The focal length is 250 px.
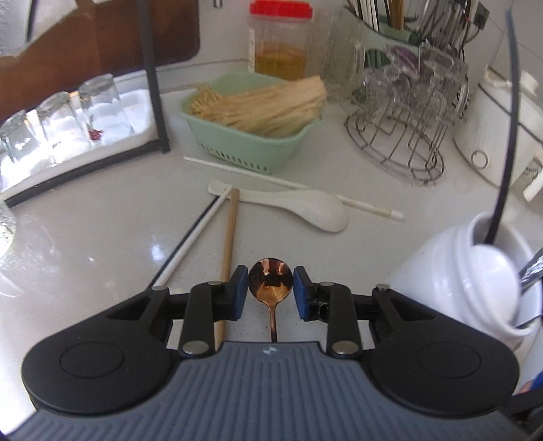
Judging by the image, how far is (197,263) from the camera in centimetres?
19.8

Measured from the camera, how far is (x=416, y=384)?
4.2cm

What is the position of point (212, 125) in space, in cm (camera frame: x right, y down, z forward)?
(-5.1, -7.7, 21.0)

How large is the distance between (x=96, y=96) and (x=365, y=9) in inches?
15.64

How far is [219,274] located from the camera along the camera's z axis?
0.20 m

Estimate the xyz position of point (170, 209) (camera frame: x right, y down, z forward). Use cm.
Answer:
(-9.5, -0.3, 22.8)

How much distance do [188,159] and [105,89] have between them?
0.461 feet

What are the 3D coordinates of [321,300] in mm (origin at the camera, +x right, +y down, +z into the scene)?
(20, 35, 98)

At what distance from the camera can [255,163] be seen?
0.800 ft

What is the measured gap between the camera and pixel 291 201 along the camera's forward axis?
23.0 centimetres

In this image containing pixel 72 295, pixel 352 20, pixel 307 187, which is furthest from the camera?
pixel 352 20

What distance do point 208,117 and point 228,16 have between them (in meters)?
0.22

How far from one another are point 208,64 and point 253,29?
111mm

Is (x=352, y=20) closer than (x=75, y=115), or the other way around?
(x=75, y=115)

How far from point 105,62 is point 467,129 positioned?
57.2cm

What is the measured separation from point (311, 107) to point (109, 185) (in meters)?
0.23

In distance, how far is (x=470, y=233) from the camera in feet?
0.30

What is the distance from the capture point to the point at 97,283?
17.3cm

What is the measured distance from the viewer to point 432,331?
0.06 m

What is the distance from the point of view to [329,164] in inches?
11.42

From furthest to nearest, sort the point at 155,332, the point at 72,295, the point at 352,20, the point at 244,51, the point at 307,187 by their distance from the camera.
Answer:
1. the point at 244,51
2. the point at 352,20
3. the point at 307,187
4. the point at 72,295
5. the point at 155,332

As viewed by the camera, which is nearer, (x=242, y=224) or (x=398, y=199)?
(x=242, y=224)

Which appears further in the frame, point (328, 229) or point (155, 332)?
point (328, 229)
